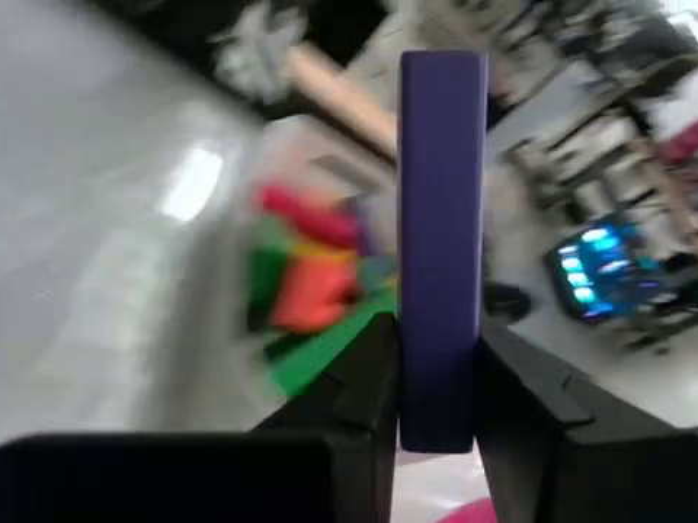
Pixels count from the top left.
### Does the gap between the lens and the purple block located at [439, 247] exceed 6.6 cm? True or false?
true

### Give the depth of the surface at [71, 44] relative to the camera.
~33.2 cm

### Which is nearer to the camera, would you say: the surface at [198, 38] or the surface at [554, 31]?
the surface at [198, 38]

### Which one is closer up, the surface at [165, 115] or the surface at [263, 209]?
the surface at [263, 209]

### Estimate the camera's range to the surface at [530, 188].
~376.0 cm

